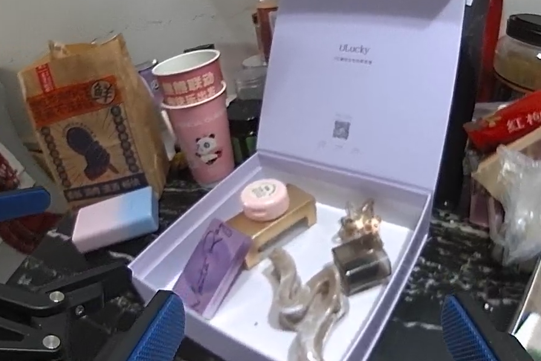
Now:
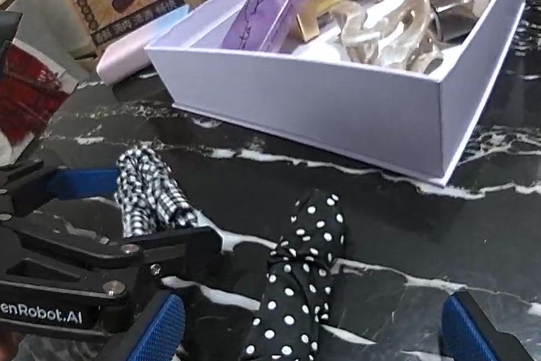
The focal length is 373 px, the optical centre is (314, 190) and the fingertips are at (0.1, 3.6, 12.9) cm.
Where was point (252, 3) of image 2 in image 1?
[209, 239]
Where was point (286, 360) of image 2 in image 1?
out of view
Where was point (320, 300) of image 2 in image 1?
out of view
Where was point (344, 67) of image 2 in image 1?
[275, 360]
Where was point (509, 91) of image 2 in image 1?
[391, 337]
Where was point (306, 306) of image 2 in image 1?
out of view
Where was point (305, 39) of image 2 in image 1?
[248, 266]
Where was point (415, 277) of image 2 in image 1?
out of view
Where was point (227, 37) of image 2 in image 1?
[189, 265]
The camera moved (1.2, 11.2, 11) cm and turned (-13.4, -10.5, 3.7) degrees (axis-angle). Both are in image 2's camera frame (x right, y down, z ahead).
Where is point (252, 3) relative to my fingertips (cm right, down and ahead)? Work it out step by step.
Same point in image 1: (209, 239)
Lens distortion: too large to triangulate
Depth ≈ 26.0 cm
Right of the camera ≈ -4.8 cm
Down from the camera ≈ -14.5 cm
Offset = (right, down, depth) - fingertips = (-4.8, -14.5, 26.0) - (0.1, 3.6, 12.9) = (-4.9, -18.1, 13.1) cm
Between the fingers? no
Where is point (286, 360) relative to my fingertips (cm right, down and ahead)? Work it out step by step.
Same point in image 1: out of view, so can't triangulate
Depth ≈ 11.2 cm
Right of the camera ≈ -0.9 cm
Down from the camera ≈ 5.5 cm
Offset = (right, down, depth) - fingertips = (-0.9, 5.5, 11.2) - (0.1, 3.6, 12.9) = (-1.0, 1.9, -1.7) cm
Between the fingers? maybe
